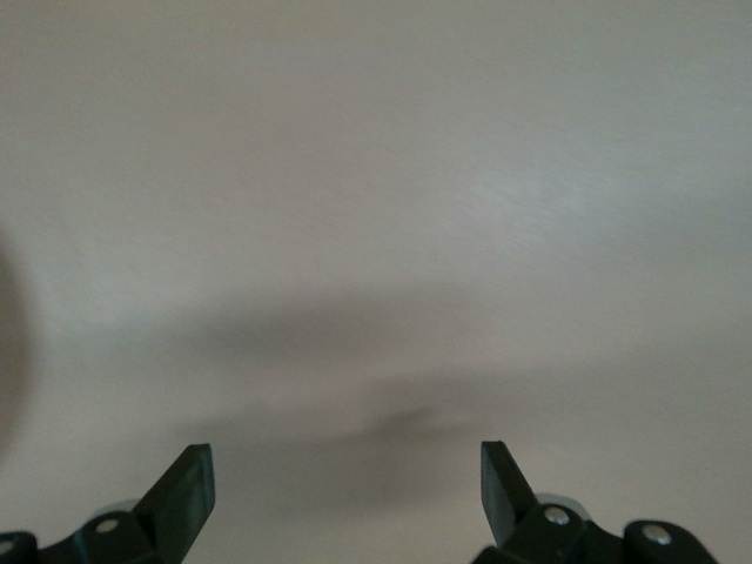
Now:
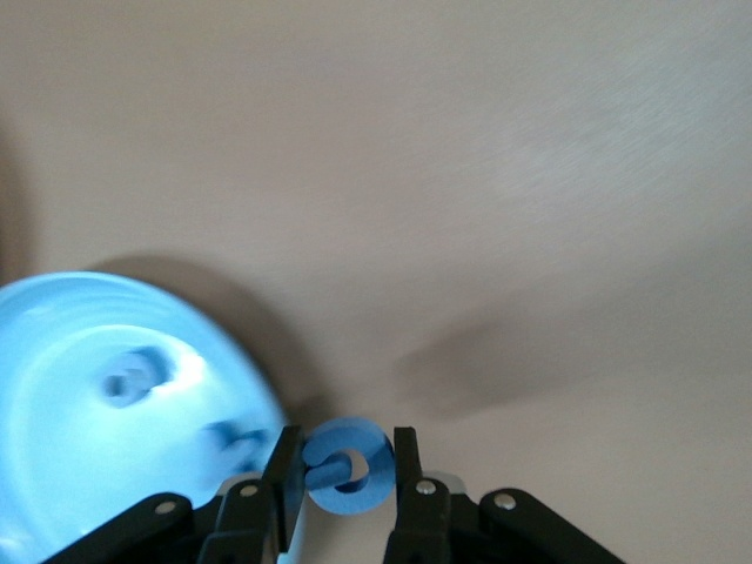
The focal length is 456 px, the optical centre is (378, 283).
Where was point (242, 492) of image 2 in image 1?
on the gripper
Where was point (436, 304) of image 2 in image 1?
[180, 267]
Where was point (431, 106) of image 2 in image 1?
[203, 96]
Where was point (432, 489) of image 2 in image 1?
on the gripper
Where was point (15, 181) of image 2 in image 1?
out of view
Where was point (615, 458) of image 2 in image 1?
[308, 428]
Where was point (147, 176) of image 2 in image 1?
out of view
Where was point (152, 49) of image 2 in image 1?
out of view
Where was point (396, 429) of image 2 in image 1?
on the gripper
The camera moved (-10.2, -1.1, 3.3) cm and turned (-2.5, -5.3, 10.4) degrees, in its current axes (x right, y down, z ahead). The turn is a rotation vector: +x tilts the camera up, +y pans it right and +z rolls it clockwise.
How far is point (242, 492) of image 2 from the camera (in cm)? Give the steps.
Same point in image 1: it moves with the camera, so can't triangulate
Depth by eye: about 11.5 cm
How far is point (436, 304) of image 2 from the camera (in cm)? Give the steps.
Same point in image 1: (180, 267)
Lens distortion: small
With the camera's turn undone = (180, 267) rotated by (2.5, 5.3, -10.4) degrees = (227, 279)
Disparity in x = 227 - 436 = -209 px
Pixels from centre = 227 - 378 = -151 px
Depth = (focal length * move right - pixels from centre * move ahead) / disparity = (456 * (-10.2) - (-151) * 3.3) / (-209) = (-4651.2 - (-498.3)) / (-209) = -4152.9 / (-209) = 19.9 cm
